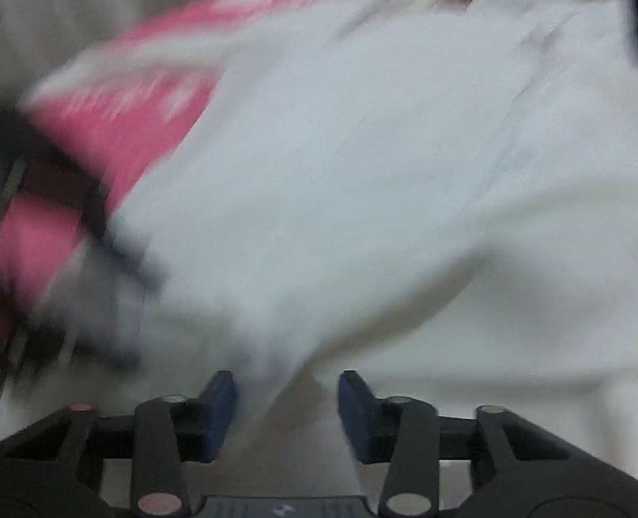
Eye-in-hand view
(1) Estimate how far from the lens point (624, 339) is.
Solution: Its depth is about 137 millimetres.
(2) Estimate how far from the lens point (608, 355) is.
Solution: Its depth is about 136 millimetres.
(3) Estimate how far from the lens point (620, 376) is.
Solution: Its depth is about 132 millimetres.
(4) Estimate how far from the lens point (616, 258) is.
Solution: Its depth is about 155 millimetres.
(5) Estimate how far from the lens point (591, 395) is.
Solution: Its depth is about 134 millimetres.
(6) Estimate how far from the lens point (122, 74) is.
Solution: Its depth is about 374 millimetres.
